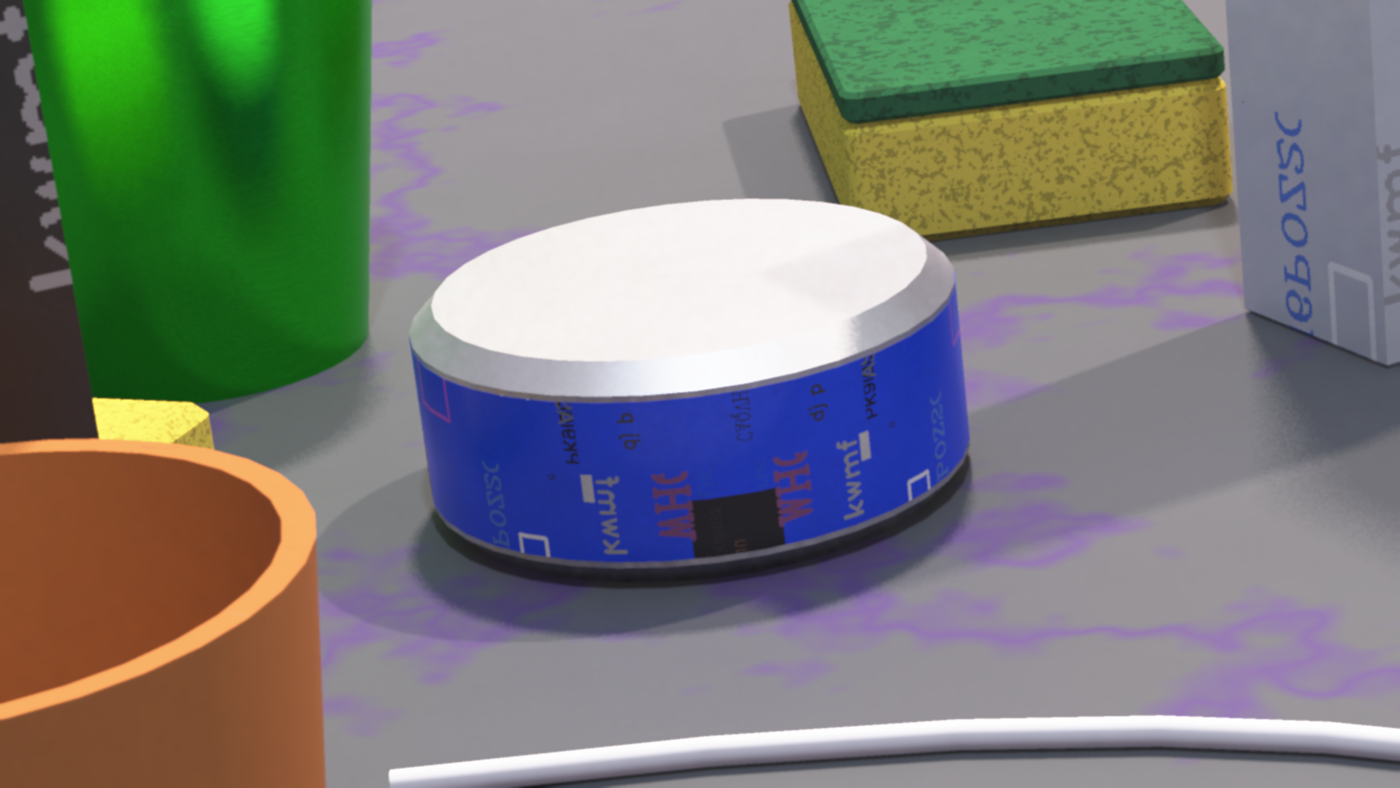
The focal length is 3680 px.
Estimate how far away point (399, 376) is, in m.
0.65
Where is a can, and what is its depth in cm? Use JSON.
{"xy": [691, 389], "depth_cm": 53.1}
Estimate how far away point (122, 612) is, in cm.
34.9
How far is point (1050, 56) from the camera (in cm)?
68.4
